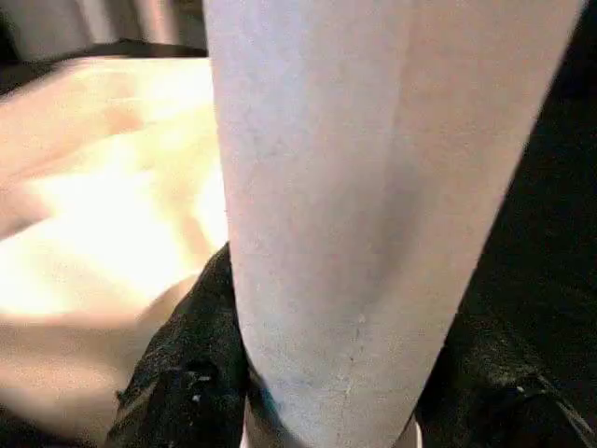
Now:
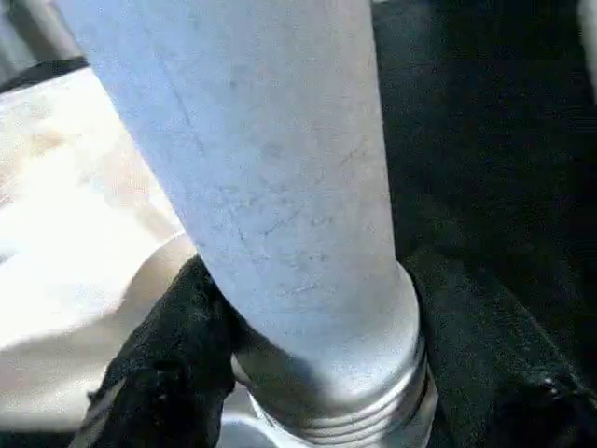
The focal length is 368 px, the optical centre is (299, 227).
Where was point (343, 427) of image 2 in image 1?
out of view
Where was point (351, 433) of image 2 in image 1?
out of view
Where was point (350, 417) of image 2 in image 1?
out of view
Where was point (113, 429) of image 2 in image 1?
on the gripper
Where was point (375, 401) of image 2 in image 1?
out of view
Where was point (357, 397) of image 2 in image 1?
out of view
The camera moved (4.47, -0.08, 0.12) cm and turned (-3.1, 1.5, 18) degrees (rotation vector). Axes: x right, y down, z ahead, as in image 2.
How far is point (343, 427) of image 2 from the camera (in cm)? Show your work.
Same point in image 1: out of view, so can't triangulate
Depth ≈ 8.8 cm
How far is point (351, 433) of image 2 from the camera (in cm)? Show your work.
Same point in image 1: out of view, so can't triangulate
Depth ≈ 8.9 cm
